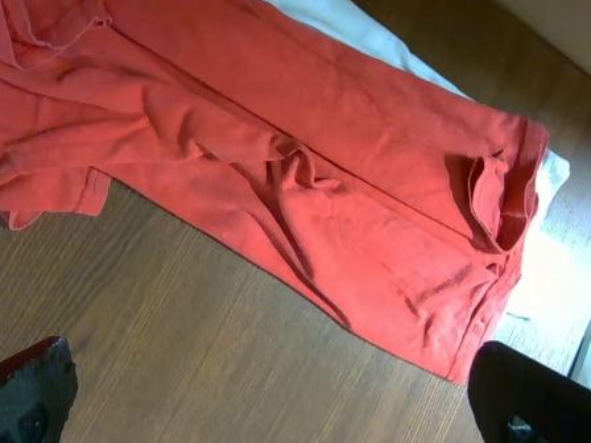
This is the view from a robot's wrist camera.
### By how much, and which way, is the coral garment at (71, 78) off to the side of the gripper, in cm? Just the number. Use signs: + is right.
-12.9

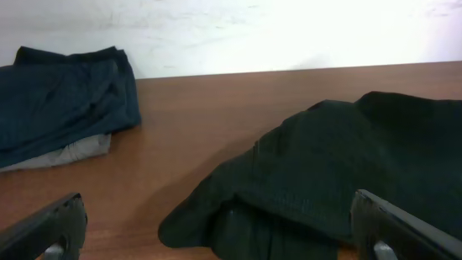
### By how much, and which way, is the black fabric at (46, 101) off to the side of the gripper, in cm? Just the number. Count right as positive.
-28.3

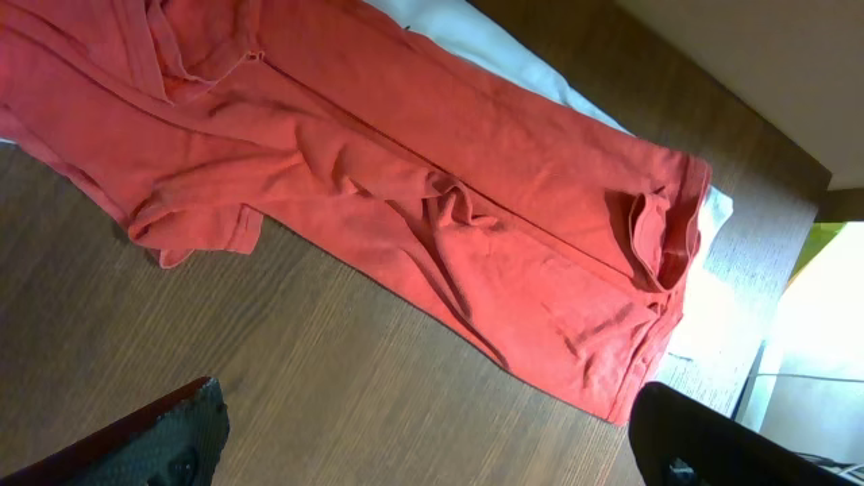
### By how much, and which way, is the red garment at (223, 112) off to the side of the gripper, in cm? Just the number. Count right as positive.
-12.9

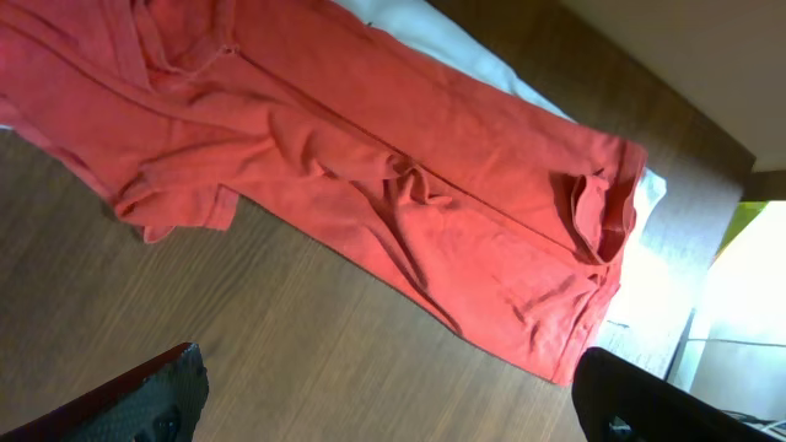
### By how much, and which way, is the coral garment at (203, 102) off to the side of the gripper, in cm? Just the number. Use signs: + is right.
-12.9

